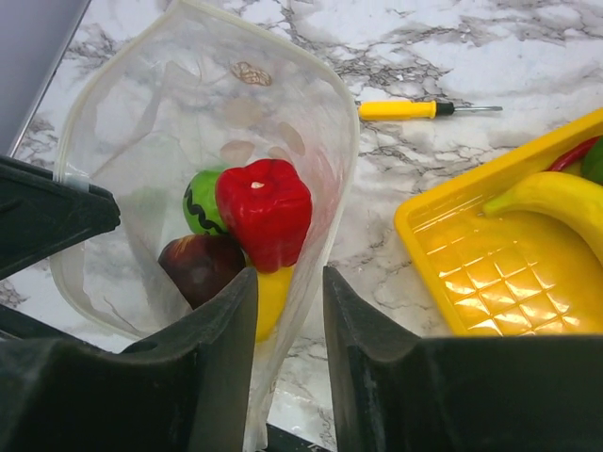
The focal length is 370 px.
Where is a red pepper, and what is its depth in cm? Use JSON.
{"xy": [262, 197], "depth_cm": 26.0}
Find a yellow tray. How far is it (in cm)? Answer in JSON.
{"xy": [518, 273], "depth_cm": 35.1}
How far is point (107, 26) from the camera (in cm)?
51.5
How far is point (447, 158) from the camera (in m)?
0.391
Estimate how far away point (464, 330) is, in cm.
30.0
